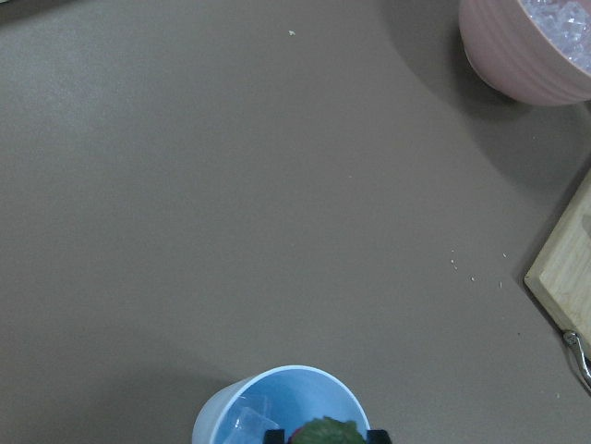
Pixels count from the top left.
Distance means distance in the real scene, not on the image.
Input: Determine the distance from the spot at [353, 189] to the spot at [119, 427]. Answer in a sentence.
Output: The segment joining the spot at [353, 189] and the spot at [119, 427] has a length of 22.7 centimetres.
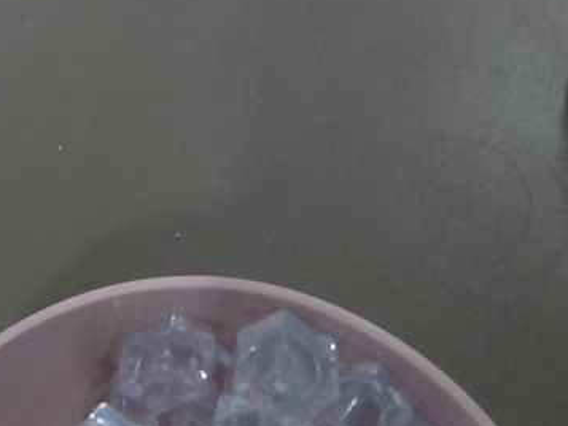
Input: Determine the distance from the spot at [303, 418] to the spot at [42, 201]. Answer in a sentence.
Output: The segment joining the spot at [303, 418] and the spot at [42, 201] has a length of 17.0 centimetres.
